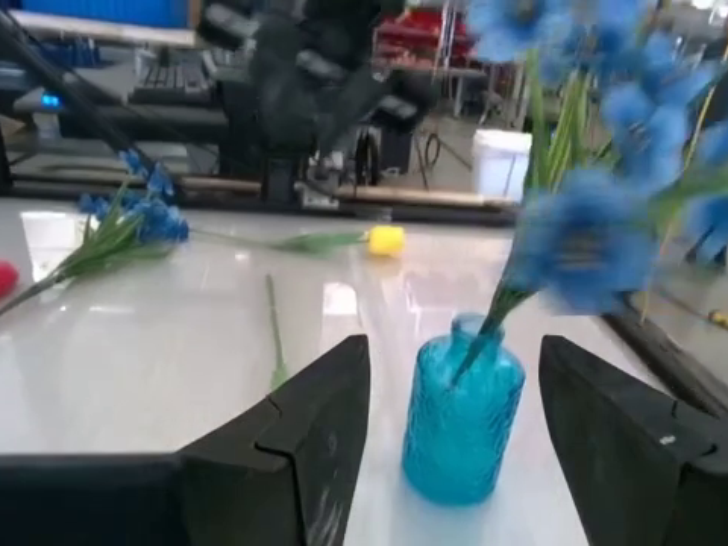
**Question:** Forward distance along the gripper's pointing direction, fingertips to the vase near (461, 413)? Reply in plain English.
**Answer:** Approximately 12.9 centimetres.

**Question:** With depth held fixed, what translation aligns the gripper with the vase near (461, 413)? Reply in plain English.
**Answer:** You'd go 1.6 centimetres right and 10.7 centimetres down.

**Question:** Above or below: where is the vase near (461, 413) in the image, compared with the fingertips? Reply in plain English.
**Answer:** The vase near (461, 413) appears below the fingertips in the image.

